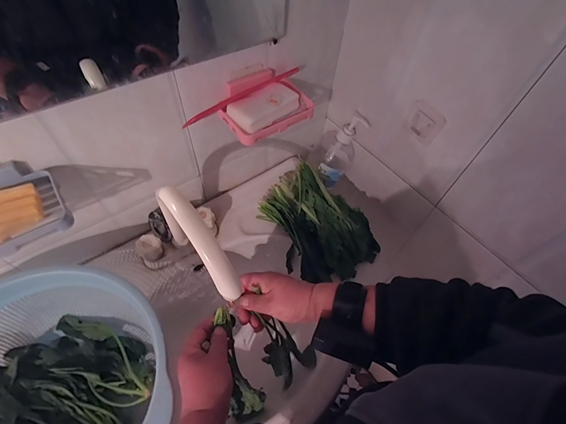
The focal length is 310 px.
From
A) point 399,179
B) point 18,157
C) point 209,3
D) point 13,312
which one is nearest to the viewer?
point 18,157

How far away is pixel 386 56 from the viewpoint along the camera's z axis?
47.2cm

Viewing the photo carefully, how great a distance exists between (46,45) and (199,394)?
2.279 feet

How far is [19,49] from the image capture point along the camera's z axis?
57.4 cm

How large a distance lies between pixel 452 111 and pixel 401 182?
0.550 feet

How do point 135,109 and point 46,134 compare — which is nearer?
point 46,134

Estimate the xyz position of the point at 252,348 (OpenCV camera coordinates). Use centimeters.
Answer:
(-5.9, 26.8, 59.8)

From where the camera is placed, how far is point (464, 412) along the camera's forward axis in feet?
0.615

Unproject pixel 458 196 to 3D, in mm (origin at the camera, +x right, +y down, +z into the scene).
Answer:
(281, -25, 488)

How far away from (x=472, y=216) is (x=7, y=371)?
70.7 cm

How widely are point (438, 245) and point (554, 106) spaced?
0.966 ft

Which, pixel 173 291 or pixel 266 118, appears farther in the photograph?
pixel 173 291

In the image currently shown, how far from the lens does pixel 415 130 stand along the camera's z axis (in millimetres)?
494

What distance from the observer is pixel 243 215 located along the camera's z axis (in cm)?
61.7

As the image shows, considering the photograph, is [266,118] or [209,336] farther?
[266,118]

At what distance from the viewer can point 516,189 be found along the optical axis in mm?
418

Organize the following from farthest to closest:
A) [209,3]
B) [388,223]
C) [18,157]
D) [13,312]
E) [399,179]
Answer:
[209,3] → [388,223] → [399,179] → [13,312] → [18,157]

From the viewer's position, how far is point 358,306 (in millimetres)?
365

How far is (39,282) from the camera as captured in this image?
0.410 m

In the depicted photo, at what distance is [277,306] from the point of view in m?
0.392

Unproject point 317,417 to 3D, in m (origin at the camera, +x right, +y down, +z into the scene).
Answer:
(0.052, 0.304, 0.453)

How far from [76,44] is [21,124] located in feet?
1.349

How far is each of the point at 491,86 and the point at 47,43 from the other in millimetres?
771
